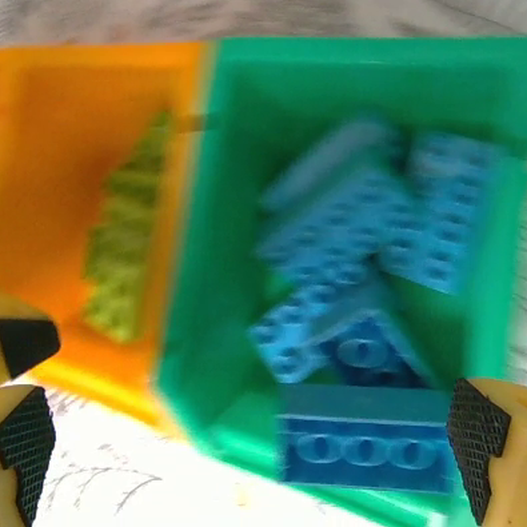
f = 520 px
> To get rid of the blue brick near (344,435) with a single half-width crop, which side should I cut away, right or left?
Right.
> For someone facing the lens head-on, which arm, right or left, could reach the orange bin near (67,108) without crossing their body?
Right.
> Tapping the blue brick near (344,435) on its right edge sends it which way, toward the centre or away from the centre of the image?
Toward the centre.
